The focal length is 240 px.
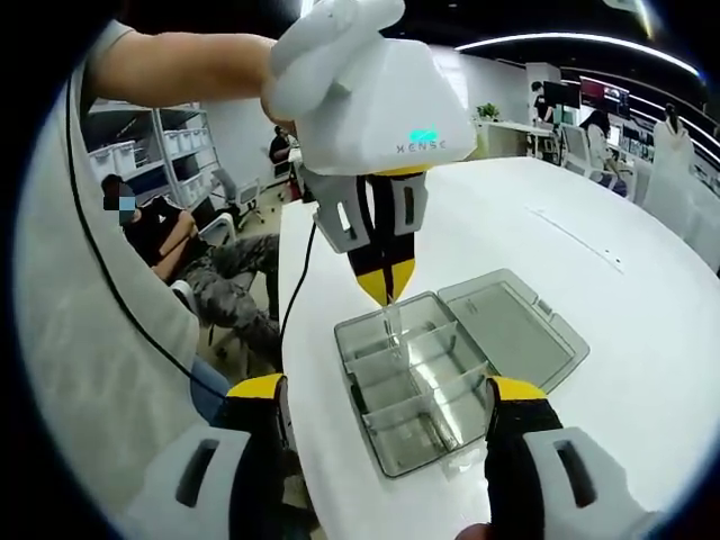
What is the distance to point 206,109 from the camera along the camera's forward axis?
2.345 m

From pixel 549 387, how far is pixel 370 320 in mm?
200

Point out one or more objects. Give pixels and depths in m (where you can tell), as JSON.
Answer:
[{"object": "thin clear divider", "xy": [393, 324]}, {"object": "black cable", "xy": [306, 263]}, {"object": "person", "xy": [187, 264], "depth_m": 0.745}, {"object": "white table", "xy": [630, 339]}]

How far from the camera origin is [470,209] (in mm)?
509

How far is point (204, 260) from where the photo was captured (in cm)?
79.6

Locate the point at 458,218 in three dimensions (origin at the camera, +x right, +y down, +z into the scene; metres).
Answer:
(0.172, -0.117, 0.482)

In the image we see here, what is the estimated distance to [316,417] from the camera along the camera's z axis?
205 millimetres

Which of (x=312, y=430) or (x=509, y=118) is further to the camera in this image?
(x=509, y=118)

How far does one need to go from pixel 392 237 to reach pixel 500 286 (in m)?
0.198

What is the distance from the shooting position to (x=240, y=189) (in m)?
2.501

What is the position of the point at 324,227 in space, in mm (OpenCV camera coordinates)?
(-34, -29, 147)

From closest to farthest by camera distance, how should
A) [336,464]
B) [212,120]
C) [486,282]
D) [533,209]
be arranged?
[336,464] → [486,282] → [533,209] → [212,120]

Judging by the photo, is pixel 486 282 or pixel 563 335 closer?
pixel 563 335

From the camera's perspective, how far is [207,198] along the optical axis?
2054 millimetres

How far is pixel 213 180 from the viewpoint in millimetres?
2329

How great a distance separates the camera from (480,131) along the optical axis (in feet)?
10.323

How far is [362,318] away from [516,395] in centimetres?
18.6
